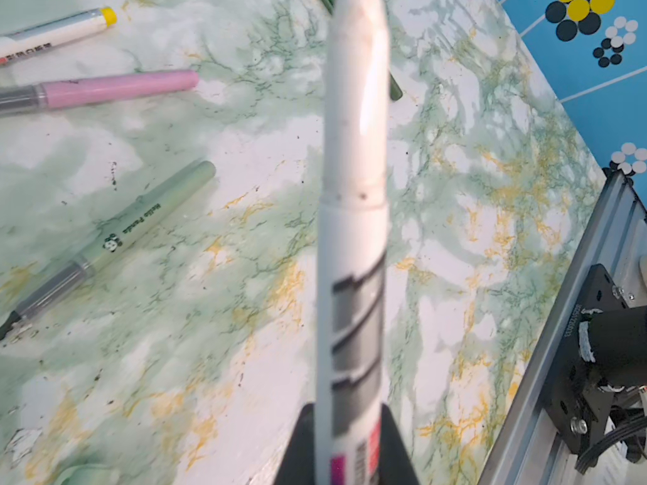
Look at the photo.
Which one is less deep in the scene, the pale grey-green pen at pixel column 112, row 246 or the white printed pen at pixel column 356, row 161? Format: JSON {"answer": "white printed pen"}
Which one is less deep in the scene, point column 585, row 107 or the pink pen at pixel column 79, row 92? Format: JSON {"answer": "pink pen at pixel column 79, row 92"}
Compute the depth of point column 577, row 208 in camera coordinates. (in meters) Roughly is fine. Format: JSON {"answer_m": 0.49}
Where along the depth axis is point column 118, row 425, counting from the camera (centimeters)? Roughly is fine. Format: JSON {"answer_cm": 20}
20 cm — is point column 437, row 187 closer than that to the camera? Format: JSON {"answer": false}
